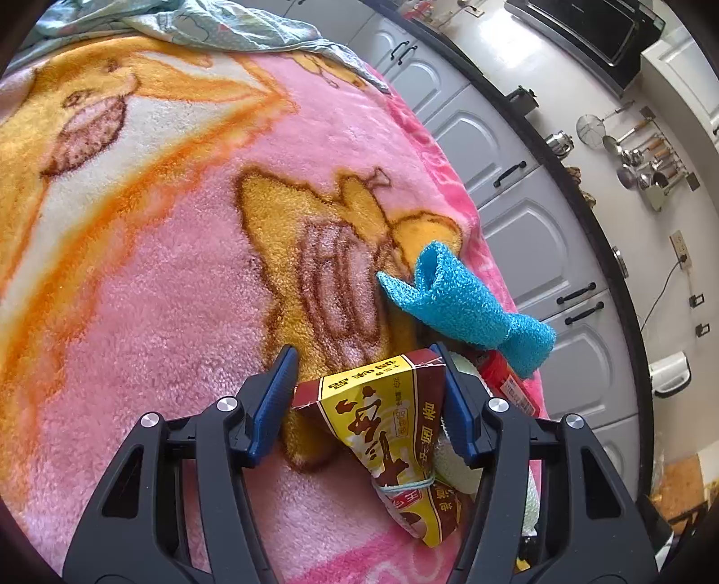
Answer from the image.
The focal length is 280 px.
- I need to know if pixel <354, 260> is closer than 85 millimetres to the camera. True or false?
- false
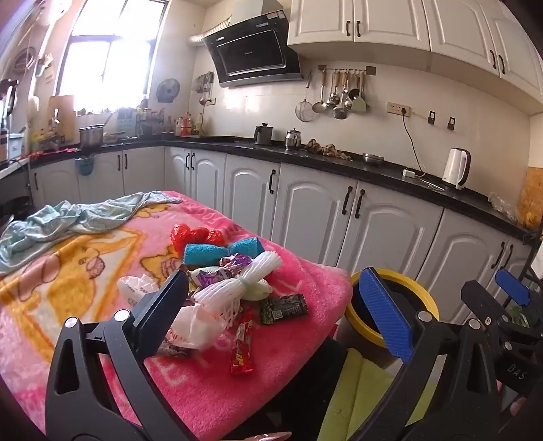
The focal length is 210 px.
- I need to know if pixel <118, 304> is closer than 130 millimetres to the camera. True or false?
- false
